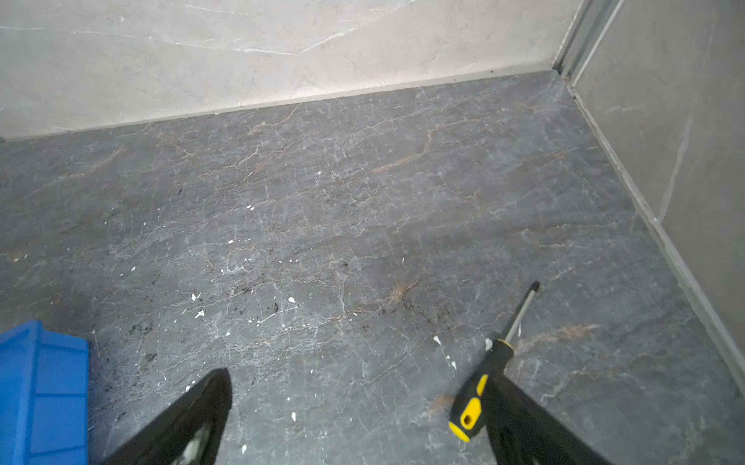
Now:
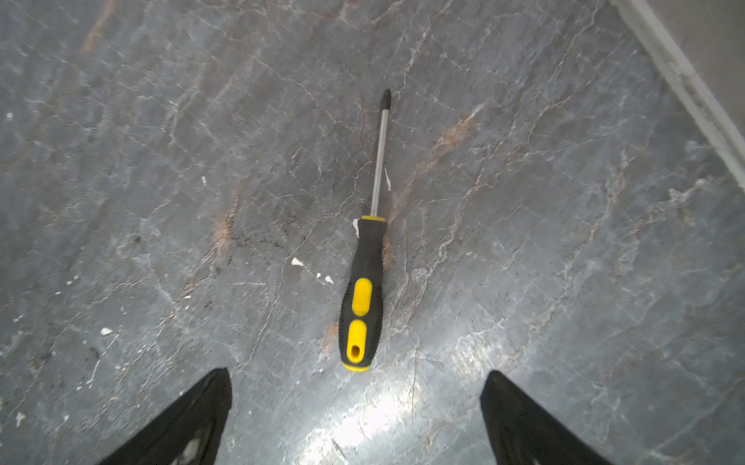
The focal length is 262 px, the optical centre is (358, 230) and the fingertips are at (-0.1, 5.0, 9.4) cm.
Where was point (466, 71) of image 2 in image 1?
[592, 302]
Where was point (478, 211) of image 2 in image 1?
[579, 388]
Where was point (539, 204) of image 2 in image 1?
[628, 414]
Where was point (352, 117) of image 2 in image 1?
[509, 282]
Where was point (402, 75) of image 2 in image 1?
[549, 280]
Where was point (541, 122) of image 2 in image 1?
[639, 360]
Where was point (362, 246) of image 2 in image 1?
[494, 357]
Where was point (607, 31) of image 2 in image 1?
[695, 334]
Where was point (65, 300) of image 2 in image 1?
[281, 267]
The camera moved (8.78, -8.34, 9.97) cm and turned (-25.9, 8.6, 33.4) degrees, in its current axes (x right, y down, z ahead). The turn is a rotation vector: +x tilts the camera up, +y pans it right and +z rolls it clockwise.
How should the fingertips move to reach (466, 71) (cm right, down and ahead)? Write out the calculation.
Same point in image 1: (592, 302)
Lens distortion: small
Without the rotation = (592, 302) rotated by (25.9, -8.6, -33.4) degrees = (515, 60)
Shift in x = 515 - 466 = 49 px
Pixels from centre = 515 - 358 = 157 px
Depth = (focal length * move right - pixels from centre * move ahead) / shift = (262 * 8.78 - 157 * 9.97) / 49 = (2300.36 - 1565.29) / 49 = 735.07 / 49 = 15.0 cm
Right of the camera ~ 6.2 cm
Down from the camera ~ -8.6 cm
From the fingertips = (right, down, depth) - fingertips = (6.2, -8.6, 15.0) - (-0.1, 5.0, 9.4) = (6.3, -13.6, 5.6) cm
Between the fingers? no
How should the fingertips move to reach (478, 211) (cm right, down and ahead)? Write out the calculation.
Same point in image 1: (579, 388)
Lens distortion: small, but non-square pixels can throw off triangulation
Depth by eye ~ 15.7 cm
Right of the camera = (x - centre x) * depth / focal length = (478 - 358) * 15.7 / 262 = 7.2 cm
Down from the camera = (y - centre y) * depth / focal length = (211 - 230) * 15.7 / 262 = -1.1 cm
From the fingertips = (right, down, depth) - fingertips = (7.2, -1.1, 15.7) - (-0.1, 5.0, 9.4) = (7.3, -6.1, 6.3) cm
Between the fingers? no
